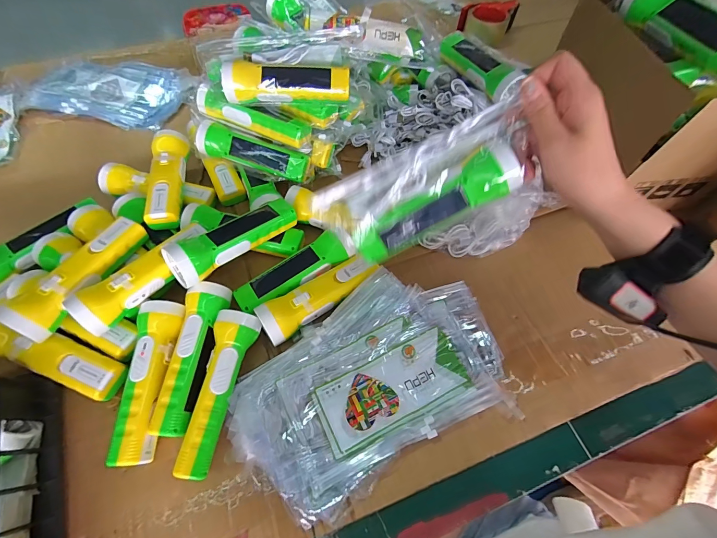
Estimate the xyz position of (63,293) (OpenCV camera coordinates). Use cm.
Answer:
(-32.9, 2.7, 36.5)

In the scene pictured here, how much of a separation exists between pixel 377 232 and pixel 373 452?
23.2cm

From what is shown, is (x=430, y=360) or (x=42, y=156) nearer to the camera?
(x=430, y=360)

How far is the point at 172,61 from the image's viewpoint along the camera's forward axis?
2.529 feet

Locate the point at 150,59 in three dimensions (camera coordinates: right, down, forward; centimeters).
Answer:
(-48.4, -48.9, 75.6)

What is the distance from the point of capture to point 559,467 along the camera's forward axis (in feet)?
1.239

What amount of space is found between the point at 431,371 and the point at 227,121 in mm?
452

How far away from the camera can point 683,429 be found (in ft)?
2.070

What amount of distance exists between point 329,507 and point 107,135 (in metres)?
0.703

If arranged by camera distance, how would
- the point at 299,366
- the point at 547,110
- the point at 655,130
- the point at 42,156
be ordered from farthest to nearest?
the point at 42,156 > the point at 655,130 > the point at 299,366 > the point at 547,110

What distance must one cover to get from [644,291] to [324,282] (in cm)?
32.0

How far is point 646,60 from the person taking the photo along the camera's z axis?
40.3cm

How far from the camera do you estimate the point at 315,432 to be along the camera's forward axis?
35.7cm

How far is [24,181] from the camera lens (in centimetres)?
54.7

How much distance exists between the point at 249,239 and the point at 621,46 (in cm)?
54.6

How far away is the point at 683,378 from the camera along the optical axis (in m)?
0.408

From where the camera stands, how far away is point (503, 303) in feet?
1.489

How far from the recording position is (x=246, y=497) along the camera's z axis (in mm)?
346

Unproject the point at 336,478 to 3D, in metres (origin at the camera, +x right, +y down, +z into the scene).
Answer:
(-0.023, 0.216, 0.346)

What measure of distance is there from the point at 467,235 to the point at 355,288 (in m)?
0.174

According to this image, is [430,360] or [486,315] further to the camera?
[486,315]

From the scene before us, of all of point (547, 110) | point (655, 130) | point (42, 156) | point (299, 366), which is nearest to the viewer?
point (547, 110)

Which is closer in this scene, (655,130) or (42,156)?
(655,130)
